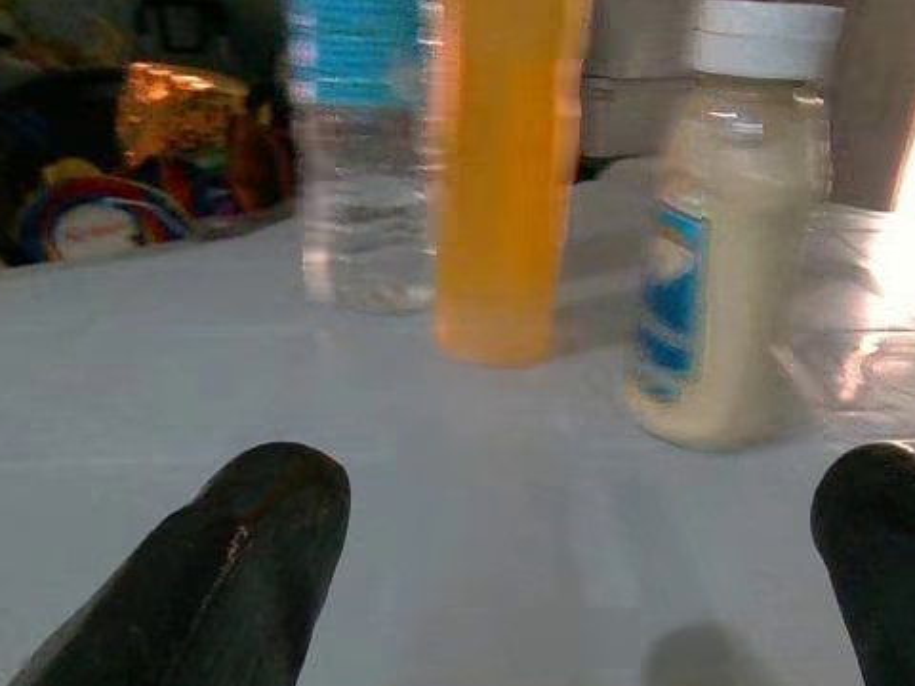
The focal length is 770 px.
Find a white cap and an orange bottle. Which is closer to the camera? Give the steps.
White cap: at (761, 40), depth: about 21.1 cm
Orange bottle: at (508, 113), depth: about 27.3 cm
Comparison: 21.1 < 27.3
Answer: white cap
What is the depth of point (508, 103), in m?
0.27
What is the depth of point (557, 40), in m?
0.26
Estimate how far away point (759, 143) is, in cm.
22.4
